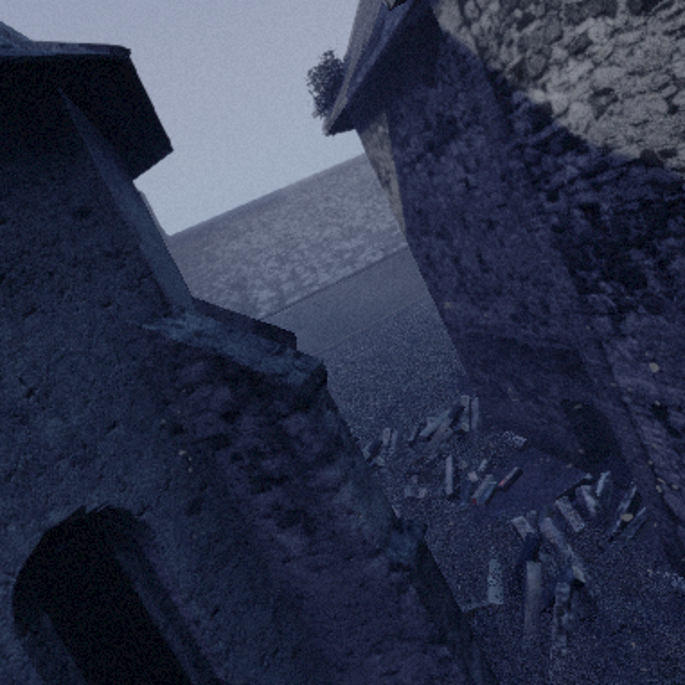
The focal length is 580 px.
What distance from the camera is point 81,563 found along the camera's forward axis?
4.71m

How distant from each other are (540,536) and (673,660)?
2057mm

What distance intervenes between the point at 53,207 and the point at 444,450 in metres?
8.52

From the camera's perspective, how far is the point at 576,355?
7.51 metres

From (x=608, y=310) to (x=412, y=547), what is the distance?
281cm

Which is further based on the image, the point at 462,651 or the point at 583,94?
the point at 462,651

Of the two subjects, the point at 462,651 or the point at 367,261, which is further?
the point at 367,261

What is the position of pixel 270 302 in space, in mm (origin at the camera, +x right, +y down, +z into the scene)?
(-3611, -2211, 30503)

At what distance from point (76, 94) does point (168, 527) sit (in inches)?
159

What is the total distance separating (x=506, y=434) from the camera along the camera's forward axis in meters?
11.0

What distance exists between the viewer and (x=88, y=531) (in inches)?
188

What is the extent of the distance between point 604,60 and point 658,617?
5.36m

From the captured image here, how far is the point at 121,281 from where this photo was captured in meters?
5.16

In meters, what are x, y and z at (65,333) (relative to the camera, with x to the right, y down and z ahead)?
(-2.14, -0.10, 4.76)

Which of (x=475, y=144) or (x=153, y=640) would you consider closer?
(x=153, y=640)

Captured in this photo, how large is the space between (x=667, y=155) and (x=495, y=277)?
503 centimetres

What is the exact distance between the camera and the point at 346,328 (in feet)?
102

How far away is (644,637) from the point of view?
583cm

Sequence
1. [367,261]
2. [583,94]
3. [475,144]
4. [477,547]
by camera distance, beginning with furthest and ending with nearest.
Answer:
[367,261] > [477,547] > [475,144] > [583,94]

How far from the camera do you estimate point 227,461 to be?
5.34m

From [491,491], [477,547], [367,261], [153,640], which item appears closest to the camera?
[153,640]

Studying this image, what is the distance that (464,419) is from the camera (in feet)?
40.7

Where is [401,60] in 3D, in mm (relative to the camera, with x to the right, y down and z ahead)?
(863, -4046, 7798)
